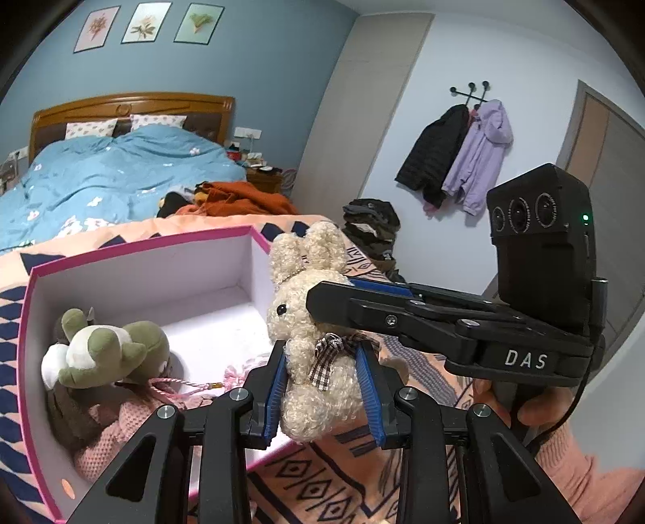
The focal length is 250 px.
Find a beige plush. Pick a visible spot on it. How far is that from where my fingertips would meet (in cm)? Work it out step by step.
Where the fingertips would meet: at (323, 348), depth ~ 13.1 cm
Beige plush: at (312, 412), depth ~ 8.8 cm
Forward = object depth - fingertip depth = 8.8 - 13.1 = -4.3 cm
Right of the fingertips ~ -0.4 cm
Down from the fingertips ~ 1.5 cm
Straight-line distance = sqrt(forward**2 + right**2 + down**2) = sqrt((-4.3)**2 + (-0.4)**2 + 1.5**2) = 4.6 cm
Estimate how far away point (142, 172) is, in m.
0.836
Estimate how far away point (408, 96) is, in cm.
128.3
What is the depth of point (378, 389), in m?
0.077
